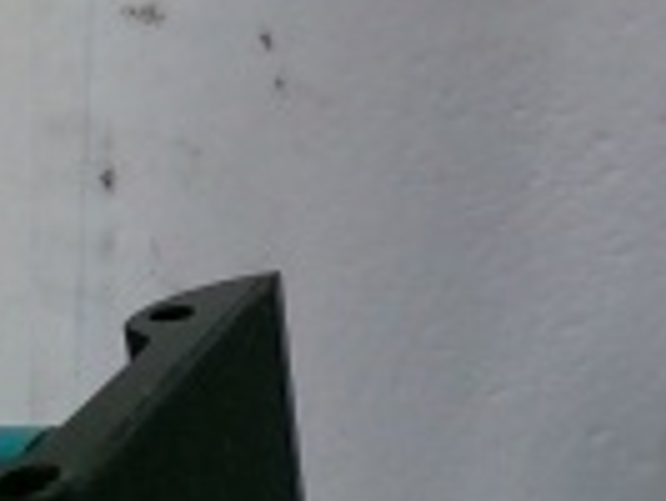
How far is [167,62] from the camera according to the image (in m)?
0.214

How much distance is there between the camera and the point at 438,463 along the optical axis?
0.687ft

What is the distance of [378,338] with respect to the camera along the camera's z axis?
0.209 metres

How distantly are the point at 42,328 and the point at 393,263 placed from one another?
7.3 centimetres

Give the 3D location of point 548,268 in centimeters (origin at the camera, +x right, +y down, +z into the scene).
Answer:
(3.9, 0.3, 19.6)

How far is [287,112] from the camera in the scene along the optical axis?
0.207 meters

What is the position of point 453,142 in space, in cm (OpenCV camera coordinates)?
(2.2, -1.9, 19.8)

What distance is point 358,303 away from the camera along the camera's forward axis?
209 mm

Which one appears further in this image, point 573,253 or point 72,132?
point 72,132

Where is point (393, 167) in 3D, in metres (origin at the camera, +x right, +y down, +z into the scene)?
(0.012, -0.015, 0.202)

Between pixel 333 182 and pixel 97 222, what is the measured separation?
48 millimetres

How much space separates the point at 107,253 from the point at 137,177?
0.016 metres

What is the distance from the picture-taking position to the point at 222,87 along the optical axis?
0.211 metres

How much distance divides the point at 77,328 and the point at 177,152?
0.136ft

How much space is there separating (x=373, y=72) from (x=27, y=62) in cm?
6.6

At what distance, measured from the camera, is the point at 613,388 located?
7.68 inches

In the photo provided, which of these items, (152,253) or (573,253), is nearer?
(573,253)

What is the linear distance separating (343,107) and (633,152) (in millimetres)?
53

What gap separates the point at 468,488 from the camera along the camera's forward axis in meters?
0.208

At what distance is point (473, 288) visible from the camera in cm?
20.1
